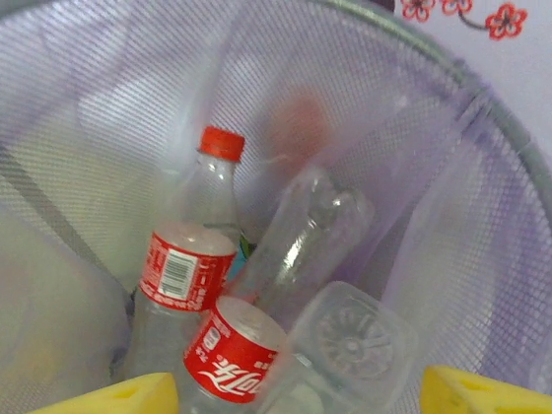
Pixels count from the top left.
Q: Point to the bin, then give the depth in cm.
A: (486,196), 17.6 cm
